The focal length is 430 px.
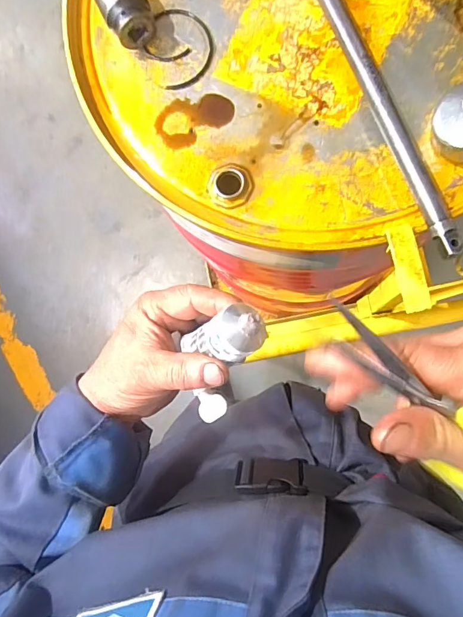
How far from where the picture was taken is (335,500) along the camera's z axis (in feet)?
1.05

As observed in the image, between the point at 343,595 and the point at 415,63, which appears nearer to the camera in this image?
the point at 343,595

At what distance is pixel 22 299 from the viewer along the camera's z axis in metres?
1.48

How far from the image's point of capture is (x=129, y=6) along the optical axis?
1.548ft

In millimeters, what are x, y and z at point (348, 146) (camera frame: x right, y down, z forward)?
(126, -173, 473)

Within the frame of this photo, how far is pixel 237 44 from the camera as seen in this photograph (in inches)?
19.70

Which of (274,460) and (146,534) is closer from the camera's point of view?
(146,534)

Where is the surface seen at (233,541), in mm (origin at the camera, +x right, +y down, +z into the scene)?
(1, 143, 258)

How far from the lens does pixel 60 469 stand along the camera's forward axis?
0.30 metres

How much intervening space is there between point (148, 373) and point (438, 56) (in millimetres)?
455

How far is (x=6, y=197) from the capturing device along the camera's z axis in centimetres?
153.3

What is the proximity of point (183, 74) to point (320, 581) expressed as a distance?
50.8 cm

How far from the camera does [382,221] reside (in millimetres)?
455

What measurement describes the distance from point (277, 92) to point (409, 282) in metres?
0.26

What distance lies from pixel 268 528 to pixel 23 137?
1633 millimetres

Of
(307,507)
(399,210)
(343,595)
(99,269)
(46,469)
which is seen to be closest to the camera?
(343,595)

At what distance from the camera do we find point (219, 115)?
1.610 feet

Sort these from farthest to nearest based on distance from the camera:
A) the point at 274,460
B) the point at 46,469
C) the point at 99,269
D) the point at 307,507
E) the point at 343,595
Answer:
1. the point at 99,269
2. the point at 274,460
3. the point at 46,469
4. the point at 307,507
5. the point at 343,595

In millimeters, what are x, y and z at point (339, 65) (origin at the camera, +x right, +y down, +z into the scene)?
(117, -263, 483)

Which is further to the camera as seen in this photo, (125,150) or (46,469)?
(125,150)

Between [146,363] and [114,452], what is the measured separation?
90 mm

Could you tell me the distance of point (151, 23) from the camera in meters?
0.49

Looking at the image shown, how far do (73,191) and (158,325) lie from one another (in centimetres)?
132.7
